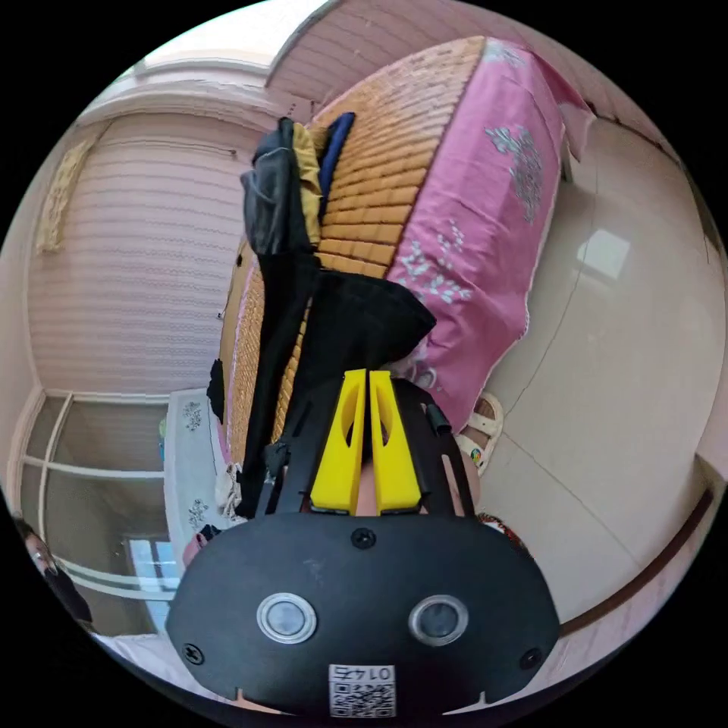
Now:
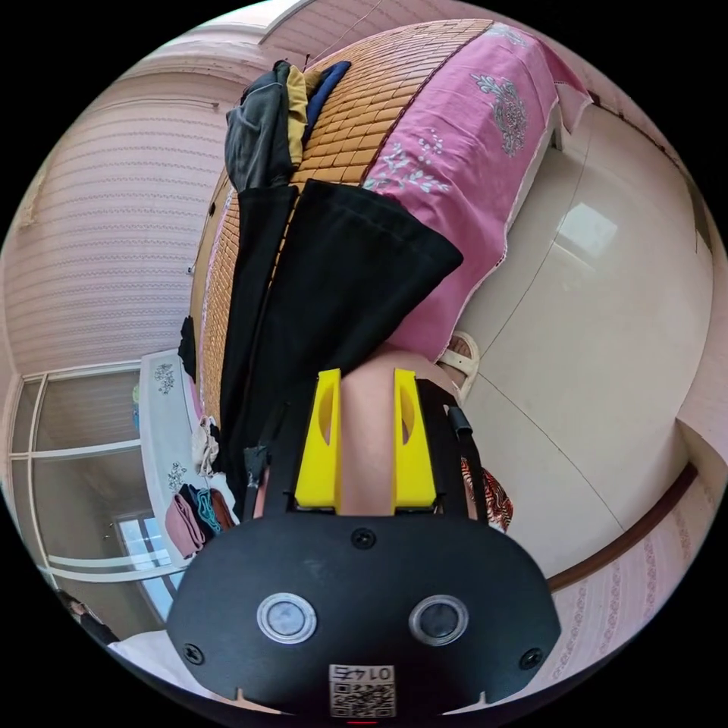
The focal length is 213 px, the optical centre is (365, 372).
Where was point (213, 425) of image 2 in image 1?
[239, 472]
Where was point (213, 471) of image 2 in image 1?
[236, 514]
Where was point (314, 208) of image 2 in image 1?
[336, 309]
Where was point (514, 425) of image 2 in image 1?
[538, 482]
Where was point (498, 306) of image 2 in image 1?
[521, 365]
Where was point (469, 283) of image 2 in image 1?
[490, 362]
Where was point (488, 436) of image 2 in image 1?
[512, 497]
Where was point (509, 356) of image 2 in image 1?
[533, 415]
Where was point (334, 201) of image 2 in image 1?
[356, 306]
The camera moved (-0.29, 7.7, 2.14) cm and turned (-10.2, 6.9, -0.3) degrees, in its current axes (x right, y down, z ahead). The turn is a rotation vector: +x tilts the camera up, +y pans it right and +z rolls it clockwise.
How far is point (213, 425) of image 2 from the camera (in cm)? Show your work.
Same point in image 1: (239, 472)
Lens distortion: too large to triangulate
Estimated depth ≈ 82.7 cm
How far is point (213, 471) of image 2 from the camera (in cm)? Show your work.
Same point in image 1: (236, 514)
Lens distortion: too large to triangulate
Estimated depth ≈ 79.7 cm
